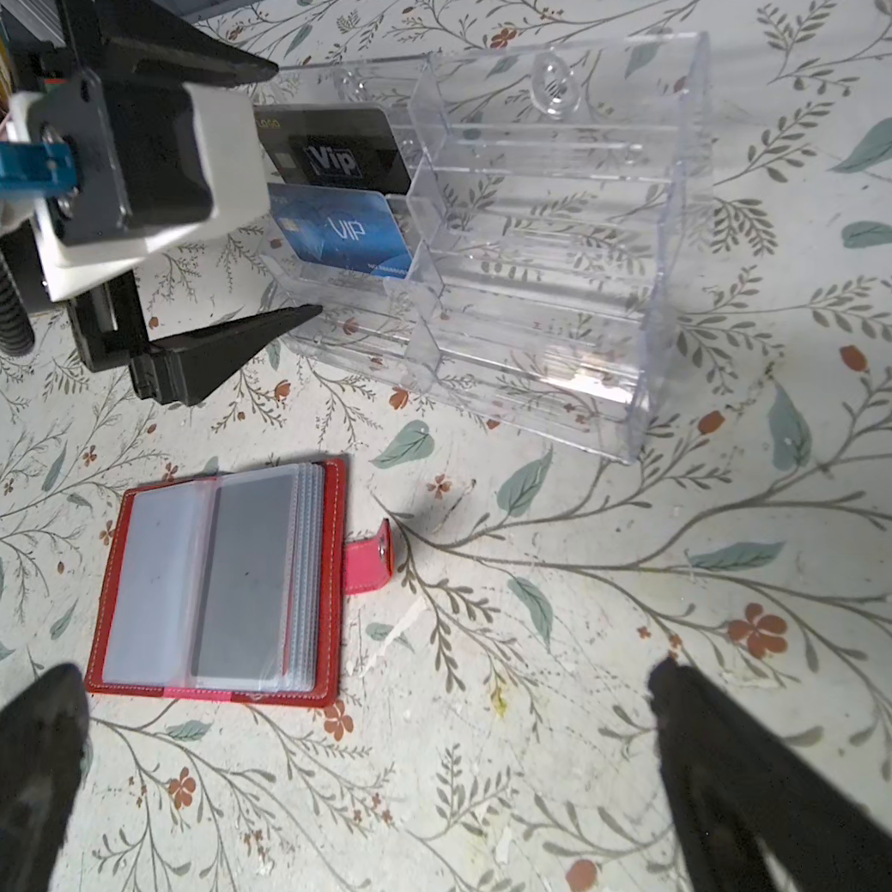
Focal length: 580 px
> Determine the left-right offset of the red card holder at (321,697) from the fingertips.
1.0 inches to the left.
> how far do I still have to push forward to be even with the black card at (332,147)
7.9 inches.
> How far the fingers are from the blue card at (338,225)?
8.5 inches.
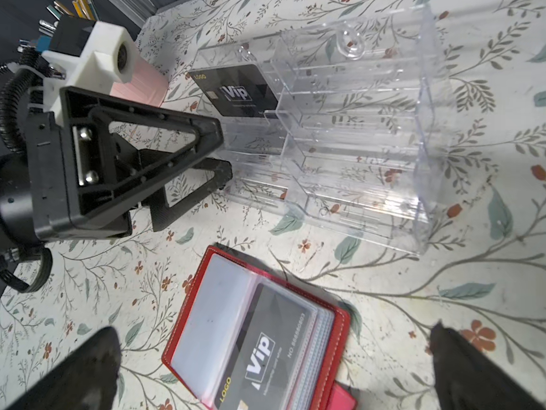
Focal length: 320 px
> Determine the left-right offset of the black VIP card at (258,377) from the fingertips.
0.7 inches to the left.
> how far do I still have to push forward to be even with the black VIP card at (258,377)
2.9 inches.
